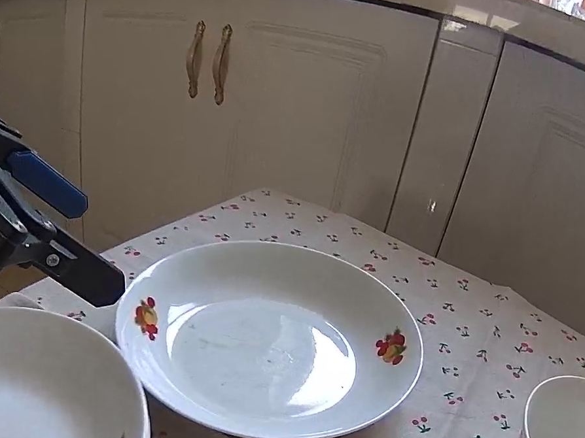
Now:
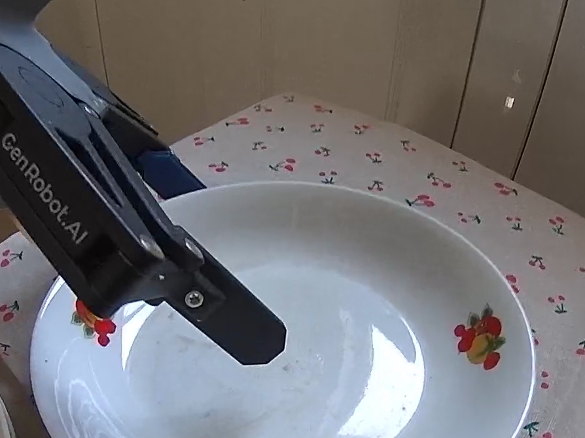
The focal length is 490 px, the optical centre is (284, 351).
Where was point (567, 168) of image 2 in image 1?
[478, 254]
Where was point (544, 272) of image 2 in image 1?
[453, 313]
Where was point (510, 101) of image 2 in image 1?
[432, 205]
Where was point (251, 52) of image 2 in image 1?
[219, 152]
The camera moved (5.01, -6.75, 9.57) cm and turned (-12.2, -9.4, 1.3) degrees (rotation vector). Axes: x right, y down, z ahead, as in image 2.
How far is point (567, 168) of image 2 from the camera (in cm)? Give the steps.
Same point in image 1: (478, 254)
Lens distortion: too large to triangulate
Estimated depth ≈ 45.6 cm
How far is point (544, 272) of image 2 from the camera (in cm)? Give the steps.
Same point in image 1: (453, 313)
Lens distortion: too large to triangulate
Estimated depth ≈ 23.9 cm
